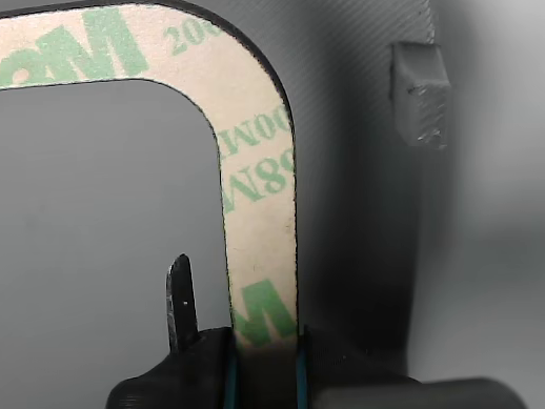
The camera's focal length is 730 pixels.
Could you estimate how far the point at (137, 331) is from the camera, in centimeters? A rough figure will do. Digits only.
18
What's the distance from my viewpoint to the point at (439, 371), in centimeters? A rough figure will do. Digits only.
24
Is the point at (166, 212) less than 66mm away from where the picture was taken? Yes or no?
No.
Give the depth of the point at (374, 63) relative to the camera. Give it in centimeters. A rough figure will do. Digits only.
14
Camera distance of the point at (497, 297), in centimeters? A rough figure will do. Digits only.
22
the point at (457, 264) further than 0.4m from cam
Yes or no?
No.
